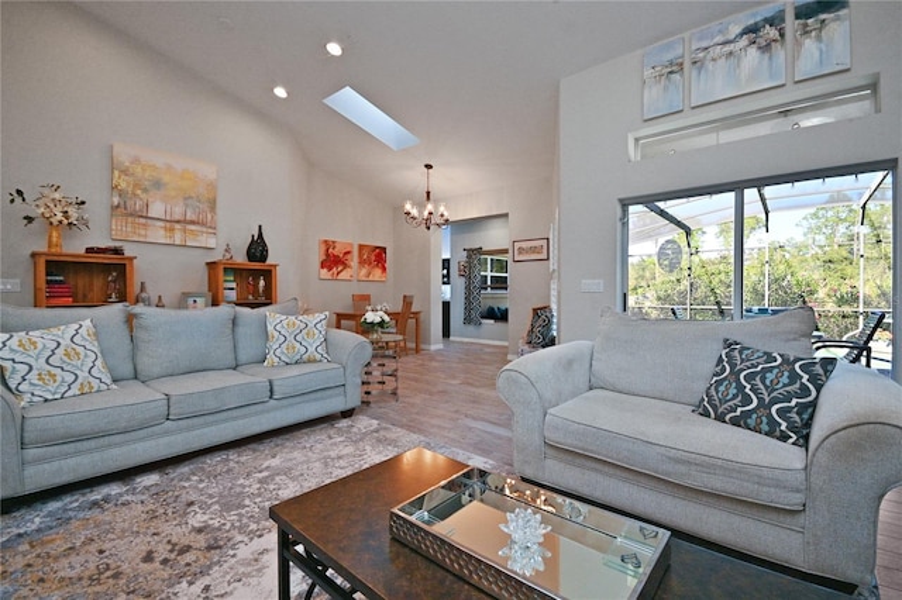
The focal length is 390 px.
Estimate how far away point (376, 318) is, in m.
3.803
